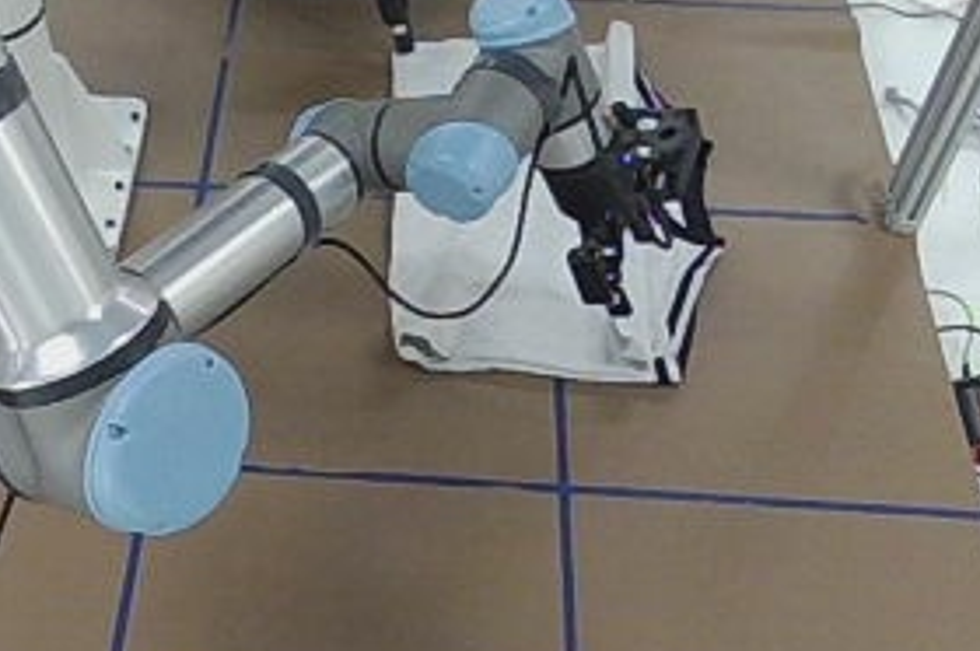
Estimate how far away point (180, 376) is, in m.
0.746
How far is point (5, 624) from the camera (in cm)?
115.0
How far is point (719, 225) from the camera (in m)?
1.450
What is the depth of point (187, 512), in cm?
78.1
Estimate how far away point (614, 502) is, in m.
1.229
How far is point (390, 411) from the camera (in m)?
1.294
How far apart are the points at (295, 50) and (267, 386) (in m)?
0.556
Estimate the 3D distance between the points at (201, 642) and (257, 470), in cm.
19.3
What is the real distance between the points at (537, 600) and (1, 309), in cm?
61.0
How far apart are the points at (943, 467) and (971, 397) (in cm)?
17.3
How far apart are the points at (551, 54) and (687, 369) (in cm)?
42.9
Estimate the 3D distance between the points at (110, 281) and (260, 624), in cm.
47.6
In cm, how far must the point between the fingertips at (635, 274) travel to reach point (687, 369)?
14.4
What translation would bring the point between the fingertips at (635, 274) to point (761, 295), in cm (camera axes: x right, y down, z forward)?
17.6, -0.8, 16.7
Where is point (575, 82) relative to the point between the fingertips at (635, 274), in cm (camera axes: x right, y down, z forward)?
-9.5, -11.7, -19.8
